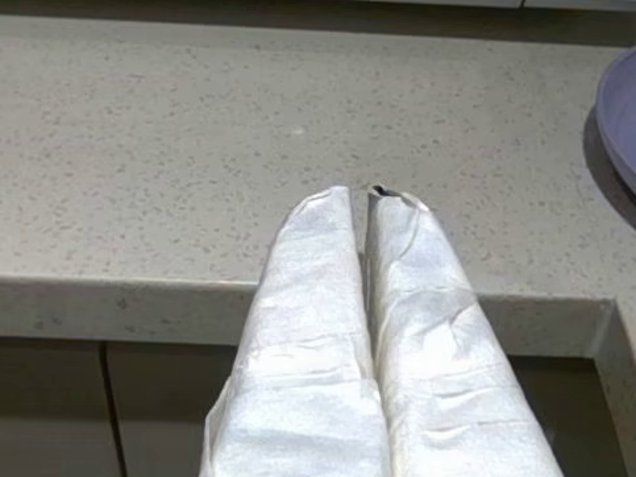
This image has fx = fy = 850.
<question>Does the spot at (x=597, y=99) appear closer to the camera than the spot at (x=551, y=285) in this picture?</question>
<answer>No</answer>
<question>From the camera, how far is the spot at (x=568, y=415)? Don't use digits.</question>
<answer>Forty centimetres</answer>
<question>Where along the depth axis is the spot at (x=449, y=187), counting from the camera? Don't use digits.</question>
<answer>Thirty-nine centimetres</answer>
